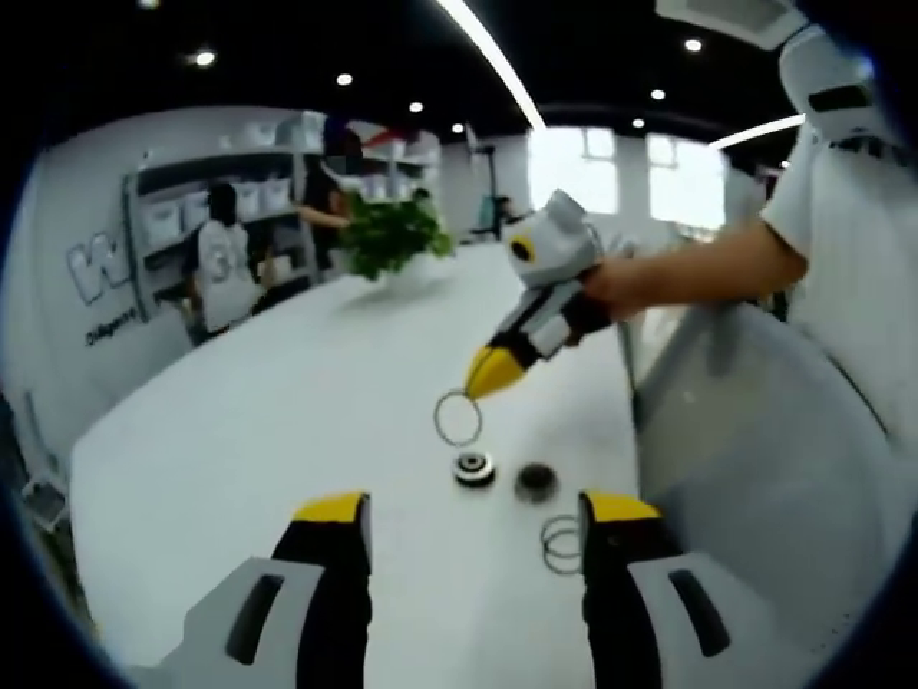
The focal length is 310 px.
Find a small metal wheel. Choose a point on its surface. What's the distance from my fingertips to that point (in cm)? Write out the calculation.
Where the fingertips would meet: pixel (475, 497), depth ≈ 11.6 cm
Small metal wheel: pixel (474, 467), depth ≈ 28.8 cm
Forward = object depth − fingertip depth = 28.8 − 11.6 = 17.2 cm
Right of the fingertips ≈ 0.3 cm
Down from the fingertips ≈ 5.4 cm
Distance = √(forward² + right² + down²) = √(17.2² + 0.3² + 5.4²) = 18.0 cm
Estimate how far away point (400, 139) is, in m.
3.194
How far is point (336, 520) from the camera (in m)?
0.085
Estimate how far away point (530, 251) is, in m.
0.253
